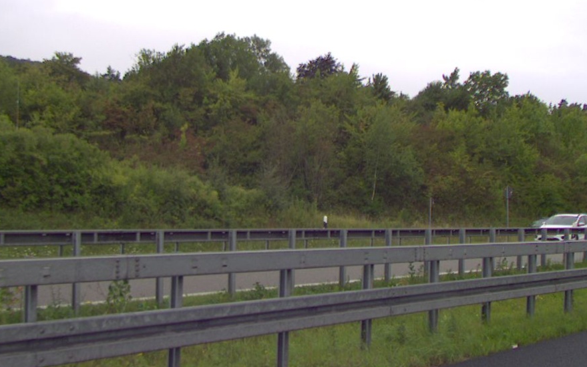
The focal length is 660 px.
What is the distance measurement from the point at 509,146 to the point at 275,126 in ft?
88.2

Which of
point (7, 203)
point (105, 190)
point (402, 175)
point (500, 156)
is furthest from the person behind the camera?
point (500, 156)

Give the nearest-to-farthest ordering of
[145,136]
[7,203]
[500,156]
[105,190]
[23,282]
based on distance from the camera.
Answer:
[23,282]
[7,203]
[105,190]
[145,136]
[500,156]

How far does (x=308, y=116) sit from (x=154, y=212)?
31.6 m

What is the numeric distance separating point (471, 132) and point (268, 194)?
44451 mm

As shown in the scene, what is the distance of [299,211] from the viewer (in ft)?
97.0

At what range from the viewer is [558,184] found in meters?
68.5

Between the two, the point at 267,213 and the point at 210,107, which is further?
the point at 210,107

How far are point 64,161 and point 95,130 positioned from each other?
32.4 m

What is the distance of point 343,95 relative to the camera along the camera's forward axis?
219ft

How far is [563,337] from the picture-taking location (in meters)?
8.64

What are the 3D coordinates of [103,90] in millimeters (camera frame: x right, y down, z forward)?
(-17299, -8114, 59511)

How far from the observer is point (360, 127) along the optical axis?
2432 inches

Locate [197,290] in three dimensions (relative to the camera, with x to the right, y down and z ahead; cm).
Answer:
(-172, 183, 1161)

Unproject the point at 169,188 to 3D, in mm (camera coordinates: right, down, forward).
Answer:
(-4847, 179, 25613)

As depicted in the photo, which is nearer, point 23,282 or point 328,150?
point 23,282

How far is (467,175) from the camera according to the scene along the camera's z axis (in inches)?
2478

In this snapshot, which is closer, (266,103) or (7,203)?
(7,203)

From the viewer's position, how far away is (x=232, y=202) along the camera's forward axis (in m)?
27.4

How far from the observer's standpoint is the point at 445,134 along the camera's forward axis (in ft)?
224

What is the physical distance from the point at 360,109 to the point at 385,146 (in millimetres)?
5379

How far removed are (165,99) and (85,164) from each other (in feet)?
118

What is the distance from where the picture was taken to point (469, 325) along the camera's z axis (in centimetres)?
909
